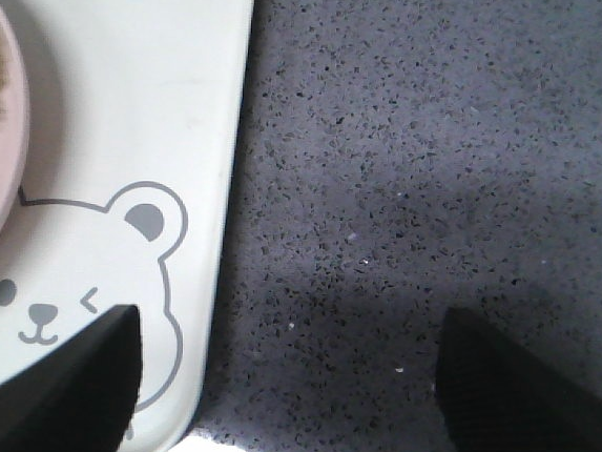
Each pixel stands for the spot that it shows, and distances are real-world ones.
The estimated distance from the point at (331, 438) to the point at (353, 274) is 0.06 meters.
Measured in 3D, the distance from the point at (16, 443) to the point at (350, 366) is 0.15 meters.
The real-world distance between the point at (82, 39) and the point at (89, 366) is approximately 0.19 meters.
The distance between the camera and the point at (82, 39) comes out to 0.23 meters.
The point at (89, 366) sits 0.09 meters from the camera.
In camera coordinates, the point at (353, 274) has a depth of 0.21 meters.
